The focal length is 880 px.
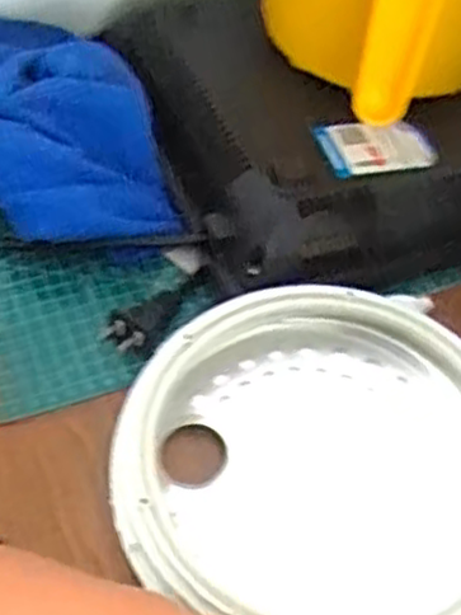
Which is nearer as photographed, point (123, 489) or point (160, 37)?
point (123, 489)

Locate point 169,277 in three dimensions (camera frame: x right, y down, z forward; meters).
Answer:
(-0.035, -0.017, 0.505)

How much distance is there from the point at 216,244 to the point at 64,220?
0.091 m

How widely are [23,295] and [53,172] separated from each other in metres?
0.077

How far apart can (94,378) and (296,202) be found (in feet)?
0.476

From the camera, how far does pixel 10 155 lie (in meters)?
0.517

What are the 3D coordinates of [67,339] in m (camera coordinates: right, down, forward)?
(-0.088, 0.018, 0.474)

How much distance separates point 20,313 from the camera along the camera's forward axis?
1.593 ft

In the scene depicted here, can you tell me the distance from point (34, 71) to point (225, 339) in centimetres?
20.6

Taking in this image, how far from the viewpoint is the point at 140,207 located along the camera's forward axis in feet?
1.666

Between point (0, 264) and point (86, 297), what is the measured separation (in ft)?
0.184

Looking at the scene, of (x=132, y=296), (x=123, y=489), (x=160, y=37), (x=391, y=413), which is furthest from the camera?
(x=160, y=37)

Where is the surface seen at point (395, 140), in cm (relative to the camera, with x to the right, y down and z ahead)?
(9.8, -9.9, 52.2)

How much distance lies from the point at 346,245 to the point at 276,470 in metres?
0.143

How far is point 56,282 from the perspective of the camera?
1.618ft

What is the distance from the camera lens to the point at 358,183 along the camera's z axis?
0.490 metres

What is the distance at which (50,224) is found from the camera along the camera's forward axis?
0.505 meters

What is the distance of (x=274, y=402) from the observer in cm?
45.1

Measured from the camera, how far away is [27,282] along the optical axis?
1.618ft

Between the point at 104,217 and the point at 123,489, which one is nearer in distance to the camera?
the point at 123,489

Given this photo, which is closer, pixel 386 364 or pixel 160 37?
pixel 386 364

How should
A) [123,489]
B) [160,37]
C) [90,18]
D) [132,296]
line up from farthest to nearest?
1. [90,18]
2. [160,37]
3. [132,296]
4. [123,489]

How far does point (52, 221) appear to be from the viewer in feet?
1.656
